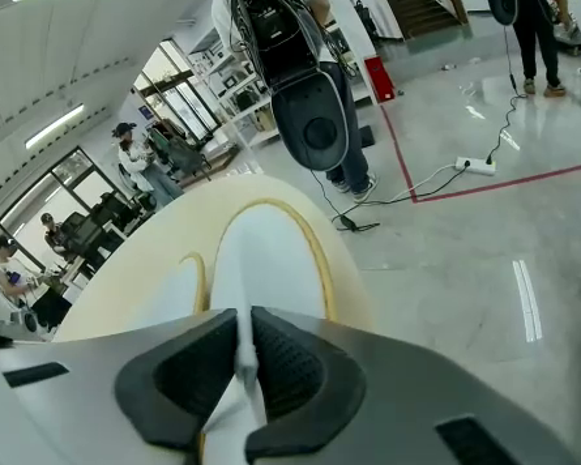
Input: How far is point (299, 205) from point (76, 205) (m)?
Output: 5.48
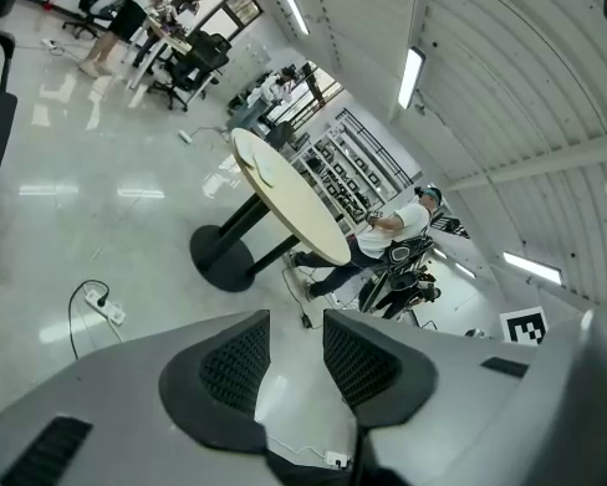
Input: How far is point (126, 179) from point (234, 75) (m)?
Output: 4.77
